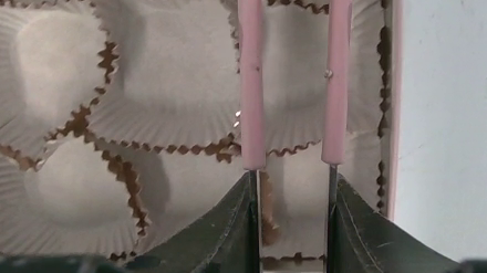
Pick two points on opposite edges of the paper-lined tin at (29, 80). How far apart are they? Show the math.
Real size ~ 6.6 cm
Edges: (29, 8), (29, 158)
Size in pixels = 158 - 8 = 150 px
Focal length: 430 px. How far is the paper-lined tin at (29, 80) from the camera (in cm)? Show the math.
Depth = focal length * real size / size in pixels = 430 * 6.6 / 150 = 18.9 cm
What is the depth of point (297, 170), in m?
0.196
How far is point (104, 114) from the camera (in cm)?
18.8
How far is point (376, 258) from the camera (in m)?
0.077
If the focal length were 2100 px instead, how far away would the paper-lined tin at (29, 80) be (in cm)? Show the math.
Depth = focal length * real size / size in pixels = 2100 * 6.6 / 150 = 92.4 cm
